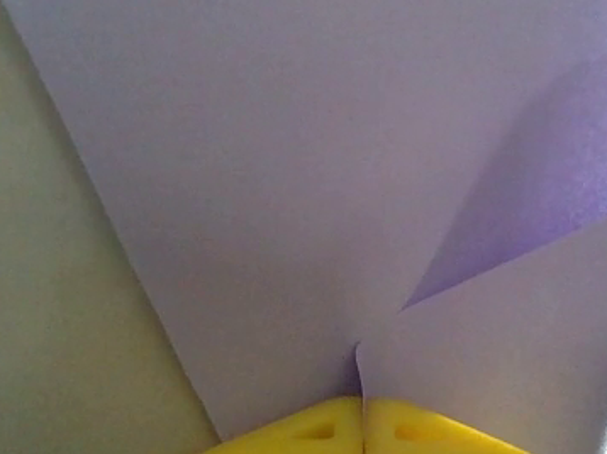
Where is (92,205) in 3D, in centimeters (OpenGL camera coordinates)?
(-2.2, 0.2, -7.3)

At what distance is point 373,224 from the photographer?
9.5 cm

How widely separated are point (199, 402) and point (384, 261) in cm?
3.2

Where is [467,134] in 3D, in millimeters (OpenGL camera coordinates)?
(26, 14, -102)

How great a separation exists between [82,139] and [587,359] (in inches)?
3.91

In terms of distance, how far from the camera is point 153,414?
0.263 feet

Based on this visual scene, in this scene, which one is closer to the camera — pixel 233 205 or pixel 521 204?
pixel 233 205

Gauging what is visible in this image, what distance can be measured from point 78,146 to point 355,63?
3.8 centimetres

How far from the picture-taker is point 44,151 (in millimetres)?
70

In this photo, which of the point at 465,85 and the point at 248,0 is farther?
the point at 465,85

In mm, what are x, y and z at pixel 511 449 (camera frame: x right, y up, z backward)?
(24, -25, -75)

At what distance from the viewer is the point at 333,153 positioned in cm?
8.9

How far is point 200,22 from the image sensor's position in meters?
0.08

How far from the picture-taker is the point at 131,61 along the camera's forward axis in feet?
0.24

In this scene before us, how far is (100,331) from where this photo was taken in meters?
0.07

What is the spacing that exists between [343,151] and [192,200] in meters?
0.02

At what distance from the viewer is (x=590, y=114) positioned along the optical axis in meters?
0.12

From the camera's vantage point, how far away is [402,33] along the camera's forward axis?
93 mm

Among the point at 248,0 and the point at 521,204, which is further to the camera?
the point at 521,204

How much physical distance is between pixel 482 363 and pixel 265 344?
0.04m
